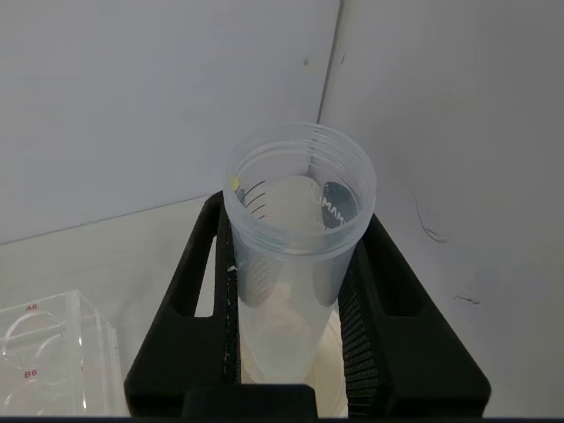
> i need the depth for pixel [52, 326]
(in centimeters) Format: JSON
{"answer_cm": 21.6}
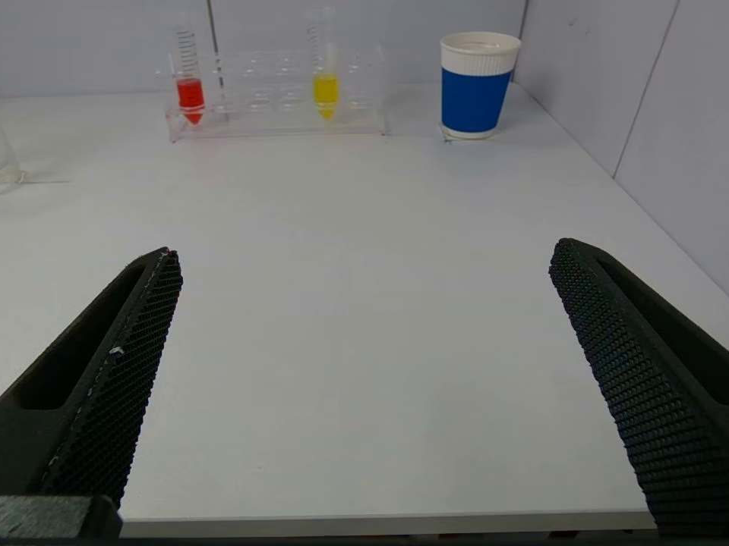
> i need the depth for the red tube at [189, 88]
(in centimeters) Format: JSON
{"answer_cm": 51.3}
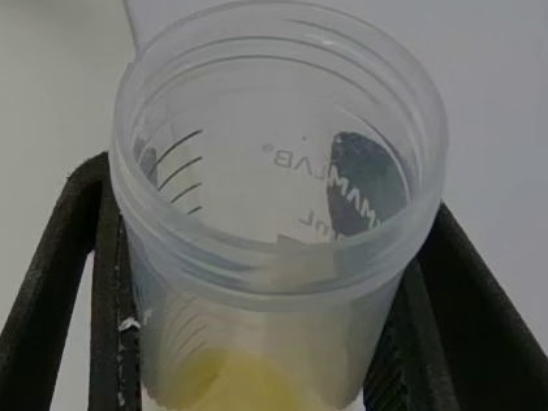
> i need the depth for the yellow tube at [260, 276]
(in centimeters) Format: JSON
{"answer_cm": 8.9}
